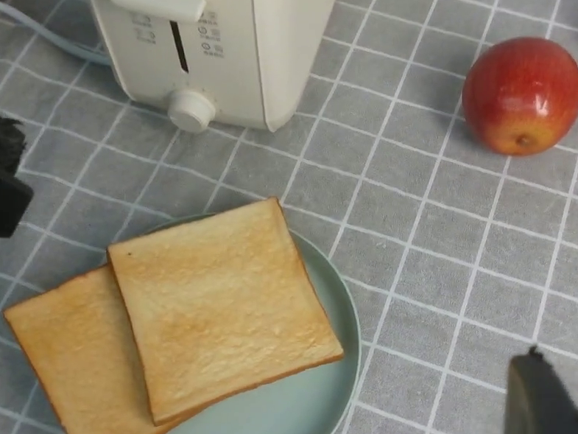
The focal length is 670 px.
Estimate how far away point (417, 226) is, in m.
0.476
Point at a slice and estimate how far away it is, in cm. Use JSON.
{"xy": [232, 330], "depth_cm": 40.2}
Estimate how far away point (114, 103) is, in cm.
52.8
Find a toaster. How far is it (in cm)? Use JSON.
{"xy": [212, 28], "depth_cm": 39.8}
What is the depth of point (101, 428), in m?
0.382
